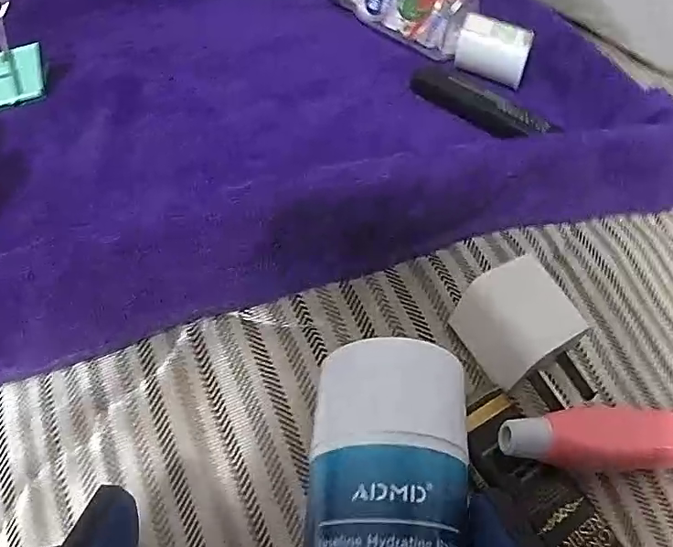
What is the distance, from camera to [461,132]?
0.220m

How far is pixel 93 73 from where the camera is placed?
22.8 cm

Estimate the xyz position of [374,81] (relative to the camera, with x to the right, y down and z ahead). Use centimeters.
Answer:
(1.7, -8.4, 23.7)

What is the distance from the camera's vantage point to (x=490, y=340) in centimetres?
14.7

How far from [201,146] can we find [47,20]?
0.137 meters

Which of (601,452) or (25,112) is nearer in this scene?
(601,452)

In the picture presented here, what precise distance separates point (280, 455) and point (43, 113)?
0.573 feet

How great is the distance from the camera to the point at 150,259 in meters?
0.136

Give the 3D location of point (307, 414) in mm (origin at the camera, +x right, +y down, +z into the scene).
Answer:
(-8, 37, 145)

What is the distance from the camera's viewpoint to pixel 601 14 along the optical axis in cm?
29.5

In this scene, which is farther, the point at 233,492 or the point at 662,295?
the point at 662,295

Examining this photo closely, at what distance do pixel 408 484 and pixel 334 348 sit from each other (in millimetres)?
61

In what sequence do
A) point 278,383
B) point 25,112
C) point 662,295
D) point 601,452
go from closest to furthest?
point 601,452
point 278,383
point 662,295
point 25,112

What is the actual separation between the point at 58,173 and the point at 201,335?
89 millimetres

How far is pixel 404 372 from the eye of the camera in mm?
118

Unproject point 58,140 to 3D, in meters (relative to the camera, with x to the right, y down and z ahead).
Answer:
(-0.108, -0.056, 0.198)

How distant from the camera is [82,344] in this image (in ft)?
0.468

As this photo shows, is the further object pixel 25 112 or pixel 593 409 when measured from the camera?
pixel 25 112

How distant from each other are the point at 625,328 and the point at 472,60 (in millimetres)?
137

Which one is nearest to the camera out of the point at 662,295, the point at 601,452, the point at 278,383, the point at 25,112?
the point at 601,452

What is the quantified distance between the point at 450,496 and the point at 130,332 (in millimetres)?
95

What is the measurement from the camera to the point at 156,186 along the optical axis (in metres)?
0.185

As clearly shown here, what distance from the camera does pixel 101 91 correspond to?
0.719ft
